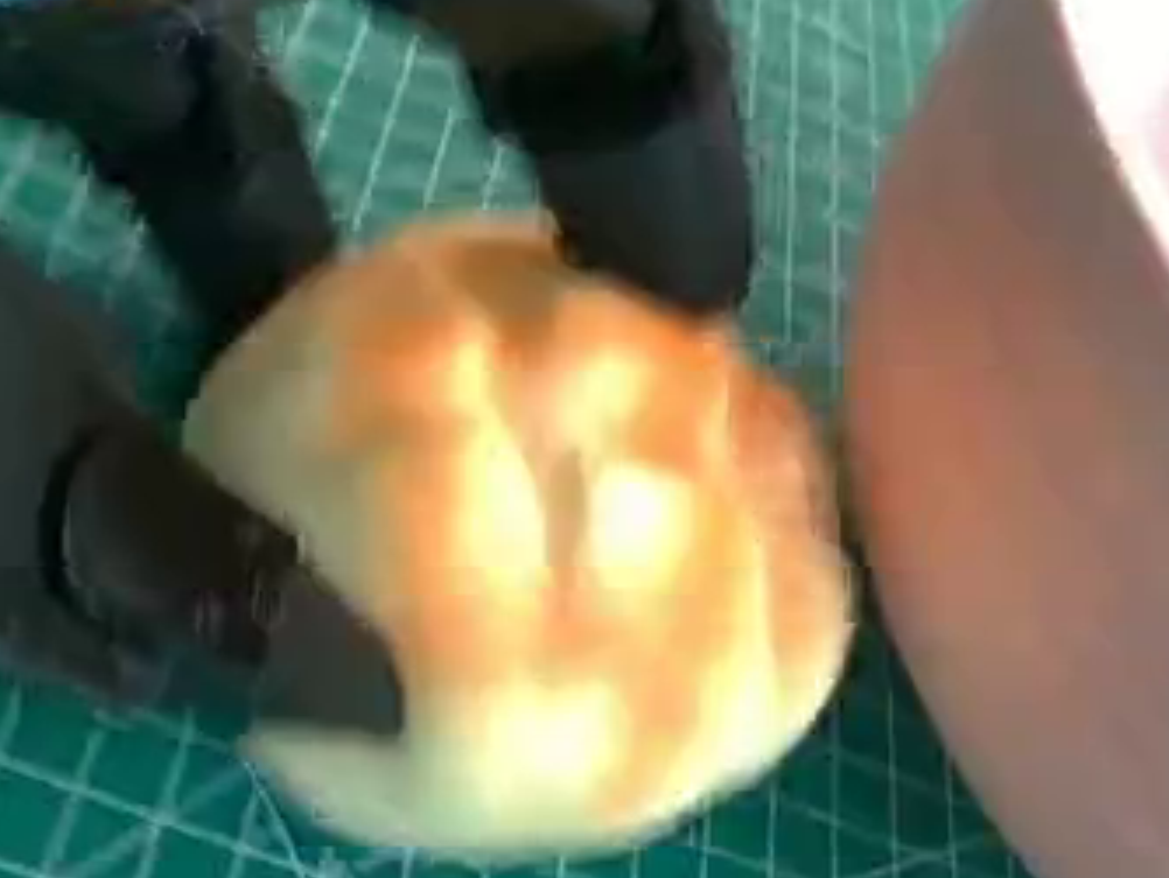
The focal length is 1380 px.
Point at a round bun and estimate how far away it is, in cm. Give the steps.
Position in the image: (544, 473)
Endpoints: (461, 223), (587, 847)
Size in pixels = sqrt((587 - 461)^2 + (847 - 223)^2) = 637 px
Physical size: about 6.7 cm
Distance = focal length * physical size / size in pixels = 1380 * 6.7 / 637 = 14.5 cm
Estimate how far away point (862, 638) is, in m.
0.199
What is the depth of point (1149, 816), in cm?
12.4
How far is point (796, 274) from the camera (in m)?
0.242
